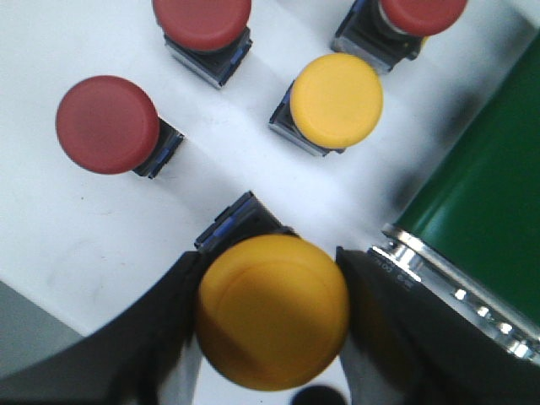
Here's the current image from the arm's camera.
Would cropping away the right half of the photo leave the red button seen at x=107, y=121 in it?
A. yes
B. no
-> A
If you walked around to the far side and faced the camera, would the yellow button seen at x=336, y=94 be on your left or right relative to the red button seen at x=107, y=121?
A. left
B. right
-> A
